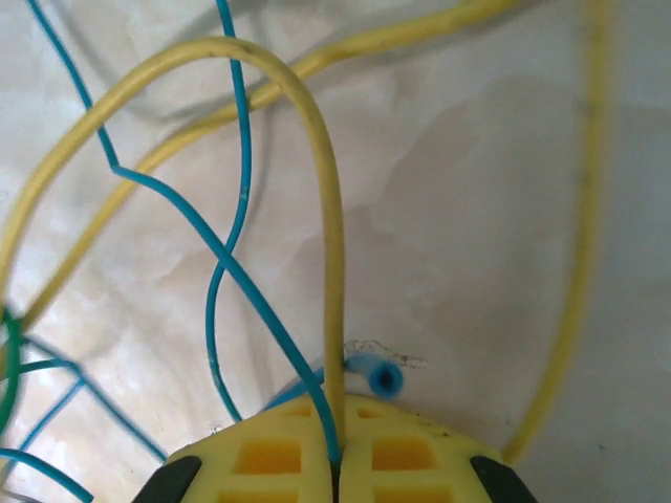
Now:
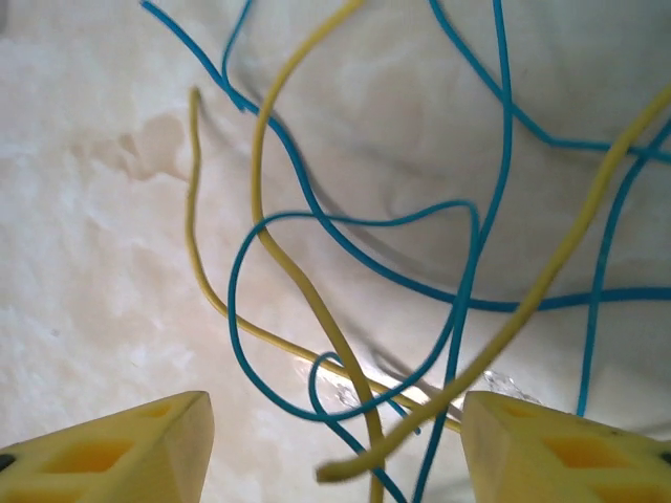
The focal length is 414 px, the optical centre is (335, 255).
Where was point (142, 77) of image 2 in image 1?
out of view
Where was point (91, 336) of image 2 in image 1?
out of view
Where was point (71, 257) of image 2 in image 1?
out of view
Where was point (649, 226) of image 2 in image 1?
[444, 53]
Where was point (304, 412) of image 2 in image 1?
hidden
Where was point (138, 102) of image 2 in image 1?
out of view
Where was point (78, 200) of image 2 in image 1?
out of view
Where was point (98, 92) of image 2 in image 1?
out of view
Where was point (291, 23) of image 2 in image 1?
out of view
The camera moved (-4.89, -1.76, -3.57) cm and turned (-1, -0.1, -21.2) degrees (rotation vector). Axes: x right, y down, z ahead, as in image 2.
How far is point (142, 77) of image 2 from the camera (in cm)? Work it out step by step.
Match in image 1: out of view, so can't triangulate
Estimated depth ≈ 17.1 cm
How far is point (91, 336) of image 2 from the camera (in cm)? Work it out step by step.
Match in image 1: out of view, so can't triangulate
Estimated depth ≈ 21.0 cm
